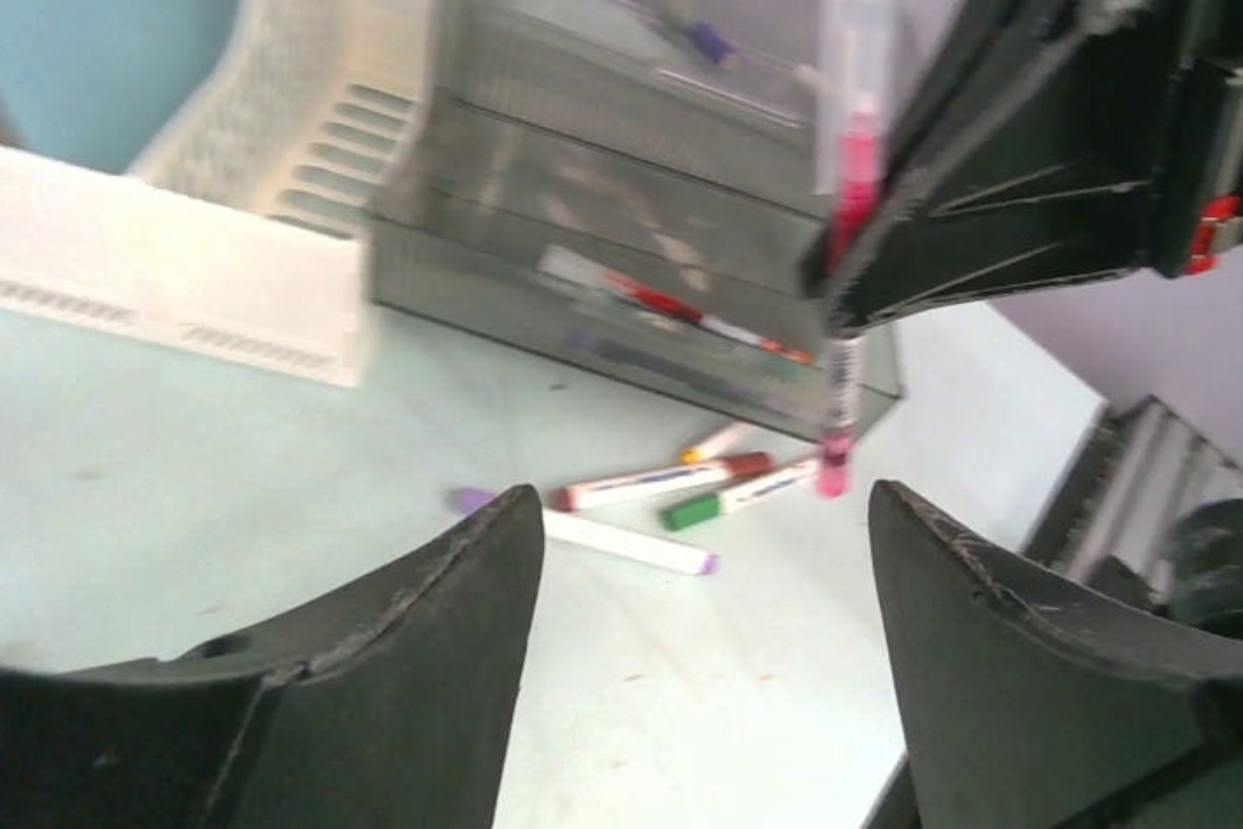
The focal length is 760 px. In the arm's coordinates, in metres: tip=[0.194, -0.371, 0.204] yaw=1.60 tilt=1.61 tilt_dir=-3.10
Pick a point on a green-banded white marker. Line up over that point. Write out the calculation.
Green-banded white marker: at (694, 511)
Where the gripper would land: (523, 777)
Gap right in the image ≈ 0.064 m
Gap up in the image ≈ 0.128 m
Image right, in the arm's axes = (cos(yaw), sin(yaw)) = (cos(1.60), sin(1.60)) = (-0.029, 1.000)
Image up, in the arm's axes = (-sin(yaw), cos(yaw)) = (-1.000, -0.029)
Move = gap right * image right + gap up * image up = 0.064 * (-0.029, 1.000) + 0.128 * (-1.000, -0.029) = (-0.130, 0.060) m
New position = tip + move = (0.194, -0.371) + (-0.130, 0.060) = (0.064, -0.311) m
Distance to move = sqrt((-0.130)^2 + 0.060^2) = 0.143 m
Lined up before moving (within 0.02 m)? 0.143 >= 0.02, so no
